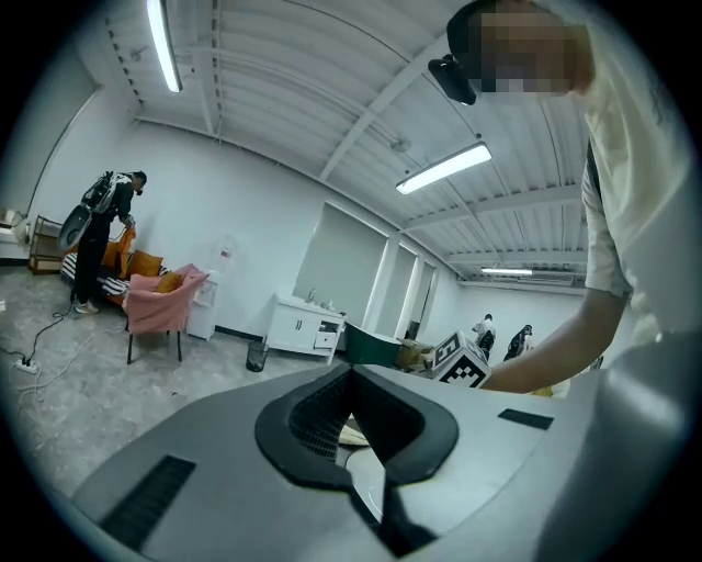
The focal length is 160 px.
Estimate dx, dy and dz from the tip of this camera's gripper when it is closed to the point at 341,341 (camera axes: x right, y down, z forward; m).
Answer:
(-0.203, 1.071, 2.844)

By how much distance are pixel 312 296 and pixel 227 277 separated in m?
1.32

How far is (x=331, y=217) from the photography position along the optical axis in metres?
2.87

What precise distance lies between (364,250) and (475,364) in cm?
317.5

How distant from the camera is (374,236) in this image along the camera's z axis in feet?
11.02

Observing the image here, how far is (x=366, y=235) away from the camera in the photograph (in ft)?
10.72

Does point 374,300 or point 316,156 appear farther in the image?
point 374,300

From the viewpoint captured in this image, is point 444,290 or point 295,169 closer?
point 295,169

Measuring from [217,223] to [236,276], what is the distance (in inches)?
33.02

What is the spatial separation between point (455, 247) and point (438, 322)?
2.15m

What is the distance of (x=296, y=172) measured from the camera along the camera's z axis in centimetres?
244.8

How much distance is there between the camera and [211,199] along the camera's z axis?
187.1 centimetres

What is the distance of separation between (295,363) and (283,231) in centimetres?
199.8

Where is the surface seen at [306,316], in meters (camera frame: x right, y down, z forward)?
(-0.619, 0.481, 2.174)

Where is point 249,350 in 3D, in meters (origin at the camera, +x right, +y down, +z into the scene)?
(-1.125, 0.762, 1.567)

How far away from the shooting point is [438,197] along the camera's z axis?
2.29 m

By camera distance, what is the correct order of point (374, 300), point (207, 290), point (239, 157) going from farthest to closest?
point (374, 300) > point (239, 157) > point (207, 290)

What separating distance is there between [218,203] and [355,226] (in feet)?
7.81

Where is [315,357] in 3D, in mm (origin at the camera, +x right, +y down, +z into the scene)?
(-590, 1219, 2480)

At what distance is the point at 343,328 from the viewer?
9.372ft

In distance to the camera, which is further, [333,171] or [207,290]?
[333,171]

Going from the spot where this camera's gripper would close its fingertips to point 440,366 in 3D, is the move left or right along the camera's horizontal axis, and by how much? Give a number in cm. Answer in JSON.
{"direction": "right", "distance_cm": 12.2}

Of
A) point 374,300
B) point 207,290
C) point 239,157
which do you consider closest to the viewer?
point 207,290

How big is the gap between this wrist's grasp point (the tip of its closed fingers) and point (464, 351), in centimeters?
17.6

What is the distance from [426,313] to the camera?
4.30 metres

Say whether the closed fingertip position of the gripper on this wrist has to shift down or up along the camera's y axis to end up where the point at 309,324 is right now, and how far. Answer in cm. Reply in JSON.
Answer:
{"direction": "down", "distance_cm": 54.1}

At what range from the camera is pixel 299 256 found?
2618 mm
